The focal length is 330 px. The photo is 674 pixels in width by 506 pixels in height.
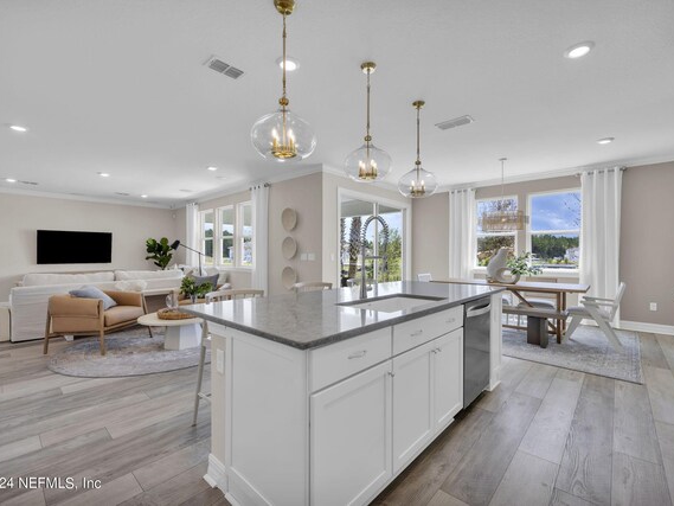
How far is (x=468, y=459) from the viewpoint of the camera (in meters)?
1.90

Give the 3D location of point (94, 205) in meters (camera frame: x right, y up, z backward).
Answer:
(-5.82, 1.14, -8.17)

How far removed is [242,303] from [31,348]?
3.91 meters

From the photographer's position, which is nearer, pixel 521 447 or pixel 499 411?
pixel 521 447

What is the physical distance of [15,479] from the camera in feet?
6.02

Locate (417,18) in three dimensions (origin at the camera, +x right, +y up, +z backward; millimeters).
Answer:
(475, 1376, -1923)

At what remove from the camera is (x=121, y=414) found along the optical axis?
2.52 metres

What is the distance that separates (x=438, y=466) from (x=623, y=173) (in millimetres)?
5381

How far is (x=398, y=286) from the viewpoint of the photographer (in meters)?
3.02

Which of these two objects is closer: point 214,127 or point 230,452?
point 230,452

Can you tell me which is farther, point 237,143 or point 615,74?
point 237,143

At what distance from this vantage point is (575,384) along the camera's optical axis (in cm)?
291

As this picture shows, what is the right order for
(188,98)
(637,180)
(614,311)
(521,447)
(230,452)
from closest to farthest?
(230,452) → (521,447) → (188,98) → (614,311) → (637,180)

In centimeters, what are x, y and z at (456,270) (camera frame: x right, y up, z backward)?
(236, -35, -641)

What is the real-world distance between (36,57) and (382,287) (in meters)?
3.08

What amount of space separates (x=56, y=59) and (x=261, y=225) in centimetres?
393

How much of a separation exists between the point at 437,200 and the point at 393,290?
15.7 feet

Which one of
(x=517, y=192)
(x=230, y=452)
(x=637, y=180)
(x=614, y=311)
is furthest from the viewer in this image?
(x=517, y=192)

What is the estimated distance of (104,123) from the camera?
3.64 m

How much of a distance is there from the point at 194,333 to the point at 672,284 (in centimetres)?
653

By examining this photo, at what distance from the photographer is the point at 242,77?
2.65 metres

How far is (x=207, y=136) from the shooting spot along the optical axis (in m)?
4.05

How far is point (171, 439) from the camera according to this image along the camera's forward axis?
2.18 metres
